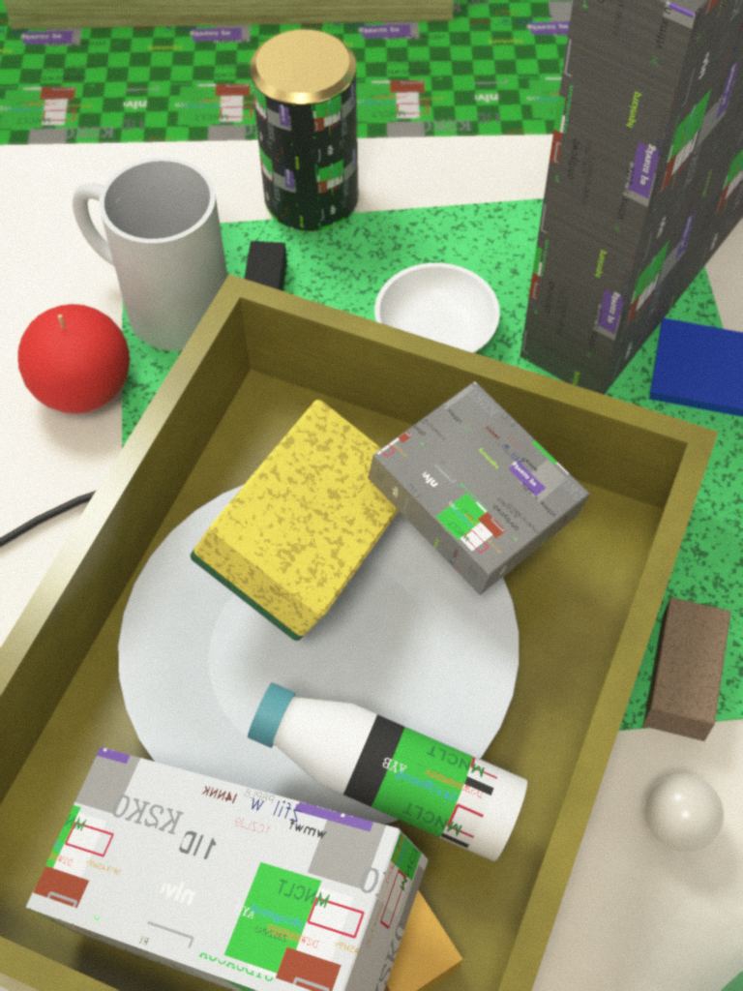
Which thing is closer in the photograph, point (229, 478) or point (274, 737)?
point (274, 737)

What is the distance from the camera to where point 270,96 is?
798mm

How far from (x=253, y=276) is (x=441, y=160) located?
0.182 m

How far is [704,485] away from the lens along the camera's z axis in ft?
2.589

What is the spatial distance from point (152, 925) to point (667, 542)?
0.320 meters

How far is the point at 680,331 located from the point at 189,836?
0.455 m

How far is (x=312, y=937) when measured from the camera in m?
0.556

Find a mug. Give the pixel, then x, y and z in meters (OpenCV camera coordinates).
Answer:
[163,267], at (-0.124, -0.136, 0.776)

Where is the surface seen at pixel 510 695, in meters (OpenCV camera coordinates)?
(0.074, 0.106, 0.691)

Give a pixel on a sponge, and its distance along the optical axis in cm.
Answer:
[299, 524], 68.0 cm

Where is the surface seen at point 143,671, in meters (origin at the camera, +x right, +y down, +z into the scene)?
(-0.123, 0.095, 0.705)

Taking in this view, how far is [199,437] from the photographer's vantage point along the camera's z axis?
0.786 m

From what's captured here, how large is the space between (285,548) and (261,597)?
3.0 cm

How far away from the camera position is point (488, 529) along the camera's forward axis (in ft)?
2.220

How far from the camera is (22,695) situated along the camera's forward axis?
2.185 feet

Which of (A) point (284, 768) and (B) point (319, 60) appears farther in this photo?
(B) point (319, 60)

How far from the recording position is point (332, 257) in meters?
0.885

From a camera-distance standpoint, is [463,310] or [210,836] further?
[463,310]

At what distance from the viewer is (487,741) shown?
2.224 feet
